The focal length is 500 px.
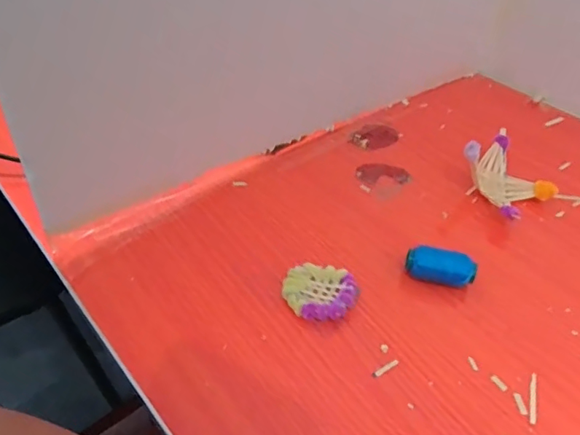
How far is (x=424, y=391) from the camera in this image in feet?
1.165

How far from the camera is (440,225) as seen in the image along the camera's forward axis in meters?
0.485

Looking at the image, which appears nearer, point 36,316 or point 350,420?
point 350,420

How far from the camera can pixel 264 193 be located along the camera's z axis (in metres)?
0.507

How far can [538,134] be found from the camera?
60.5 centimetres

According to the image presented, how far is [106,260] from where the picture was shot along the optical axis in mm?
453

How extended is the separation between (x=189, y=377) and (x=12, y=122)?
210 mm

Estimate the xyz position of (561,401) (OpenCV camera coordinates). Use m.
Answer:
(0.187, 0.127, 0.354)

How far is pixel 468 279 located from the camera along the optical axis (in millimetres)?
407

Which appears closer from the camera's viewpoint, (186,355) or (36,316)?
(186,355)

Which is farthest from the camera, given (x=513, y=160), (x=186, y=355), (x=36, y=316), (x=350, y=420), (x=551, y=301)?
(x=36, y=316)

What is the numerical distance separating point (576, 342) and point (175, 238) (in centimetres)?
33.8

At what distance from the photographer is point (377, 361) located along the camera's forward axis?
369mm

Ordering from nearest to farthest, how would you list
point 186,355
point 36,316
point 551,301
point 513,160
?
1. point 186,355
2. point 551,301
3. point 513,160
4. point 36,316

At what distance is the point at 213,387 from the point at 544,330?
0.258 metres

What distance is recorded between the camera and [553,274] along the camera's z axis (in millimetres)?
443

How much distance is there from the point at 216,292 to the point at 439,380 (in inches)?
7.22

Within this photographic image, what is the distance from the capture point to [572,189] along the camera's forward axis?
530 mm

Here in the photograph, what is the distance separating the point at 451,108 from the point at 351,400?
42.2cm

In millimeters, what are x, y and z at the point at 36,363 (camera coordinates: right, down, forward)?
(-596, 344, 1156)

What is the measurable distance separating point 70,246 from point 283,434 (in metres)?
0.238

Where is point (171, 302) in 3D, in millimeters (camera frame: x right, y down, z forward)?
(-96, 69, 404)

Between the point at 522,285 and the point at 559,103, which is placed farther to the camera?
the point at 559,103
